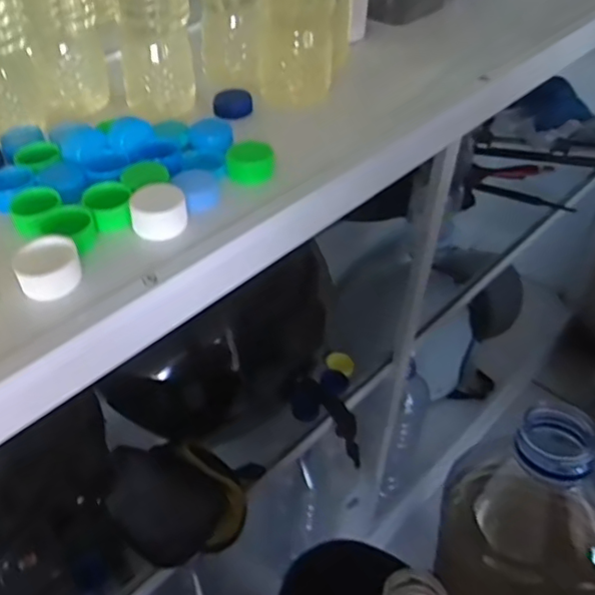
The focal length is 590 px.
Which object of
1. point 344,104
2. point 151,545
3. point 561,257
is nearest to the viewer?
point 344,104

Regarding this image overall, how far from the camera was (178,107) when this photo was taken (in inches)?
18.14

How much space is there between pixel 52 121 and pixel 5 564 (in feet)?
1.11

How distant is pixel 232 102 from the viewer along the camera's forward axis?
45.2 centimetres

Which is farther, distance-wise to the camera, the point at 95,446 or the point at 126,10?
the point at 95,446

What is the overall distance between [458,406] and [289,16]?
87.7 cm

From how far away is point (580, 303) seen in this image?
136.2 cm

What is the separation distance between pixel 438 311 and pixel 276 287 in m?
0.58

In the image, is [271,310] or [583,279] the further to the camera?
[583,279]

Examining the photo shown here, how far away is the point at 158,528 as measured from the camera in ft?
1.92

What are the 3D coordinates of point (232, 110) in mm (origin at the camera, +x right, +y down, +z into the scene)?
(-52, -149, 455)

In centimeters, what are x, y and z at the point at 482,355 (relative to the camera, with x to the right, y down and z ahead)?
(33.4, 9.8, 122.1)

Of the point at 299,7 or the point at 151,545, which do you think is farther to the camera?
the point at 151,545

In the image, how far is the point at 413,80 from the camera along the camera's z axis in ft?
2.00

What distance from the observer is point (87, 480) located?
0.52 m

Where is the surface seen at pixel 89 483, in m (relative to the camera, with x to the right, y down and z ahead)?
(-0.185, 0.162, 0.522)

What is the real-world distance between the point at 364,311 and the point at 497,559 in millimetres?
874

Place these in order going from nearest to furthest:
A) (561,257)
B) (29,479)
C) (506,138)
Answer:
(29,479) < (506,138) < (561,257)

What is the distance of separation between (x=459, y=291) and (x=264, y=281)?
24.06 inches

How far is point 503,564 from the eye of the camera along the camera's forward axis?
1.009 feet

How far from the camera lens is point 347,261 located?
45.01 inches

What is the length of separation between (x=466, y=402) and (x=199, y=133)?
0.89 meters

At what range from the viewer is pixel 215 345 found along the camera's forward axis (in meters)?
0.61
